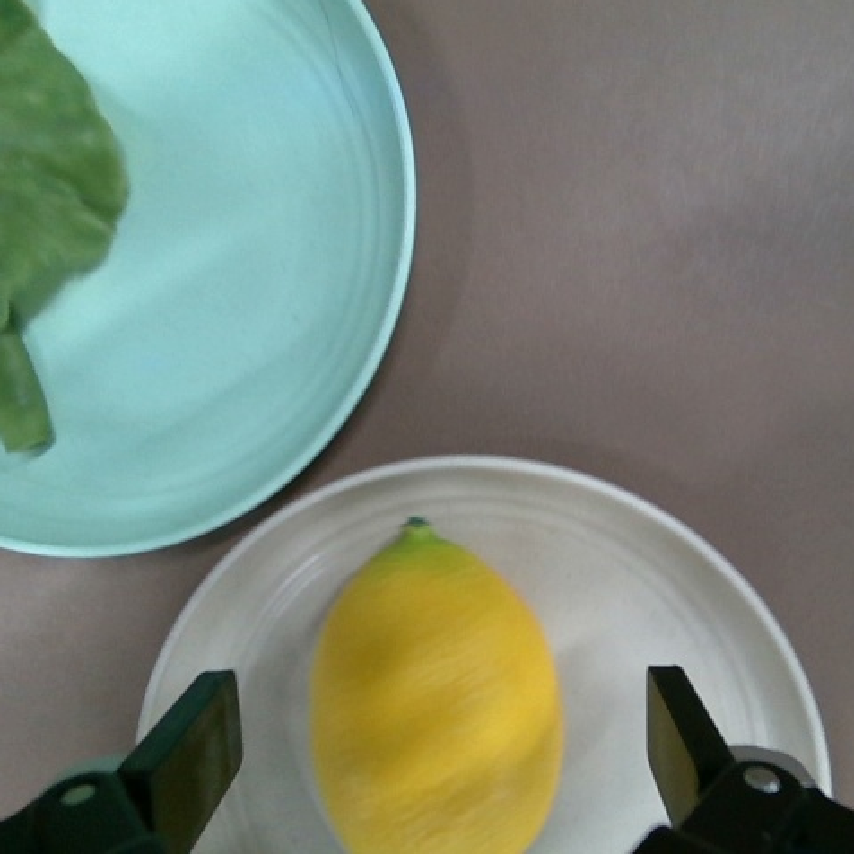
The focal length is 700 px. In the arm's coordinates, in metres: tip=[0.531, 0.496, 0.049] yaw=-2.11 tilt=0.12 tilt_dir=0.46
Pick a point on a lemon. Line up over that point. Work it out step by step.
Lemon: pixel (436, 702)
Spot straight below the gripper: (451, 661)
Error right in the image ≈ -0.004 m
Error up in the image ≈ -0.009 m
Image right, in the arm's axes = (cos(yaw), sin(yaw)) = (cos(-2.11), sin(-2.11)) = (-0.513, -0.858)
Image up, in the arm's axes = (-sin(yaw), cos(yaw)) = (0.858, -0.513)
Move = error right · image right + error up · image up = -0.004 · (-0.513, -0.858) + (-0.009) · (0.858, -0.513) = (-0.006, 0.008) m
Goal = tip + move = (0.531, 0.496) + (-0.006, 0.008) = (0.525, 0.504) m
Length of the move = √((-0.006)² + 0.008²) = 0.010 m
Lined up to begin with (within 0.02 m)? 0.010 < 0.02, so yes
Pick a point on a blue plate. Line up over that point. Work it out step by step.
Blue plate: pixel (205, 361)
Spot straight below the gripper: (451, 661)
Error right in the image ≈ -0.080 m
Error up in the image ≈ 0.078 m
Image right, in the arm's axes = (cos(yaw), sin(yaw)) = (cos(-2.11), sin(-2.11)) = (-0.513, -0.858)
Image up, in the arm's axes = (-sin(yaw), cos(yaw)) = (0.858, -0.513)
Move = error right · image right + error up · image up = -0.080 · (-0.513, -0.858) + 0.078 · (0.858, -0.513) = (0.108, 0.029) m
Goal = tip + move = (0.531, 0.496) + (0.108, 0.029) = (0.639, 0.525) m
Length of the move = √(0.108² + 0.029²) = 0.112 m
Lined up to begin with (within 0.02 m)? 0.112 ≥ 0.02, so no
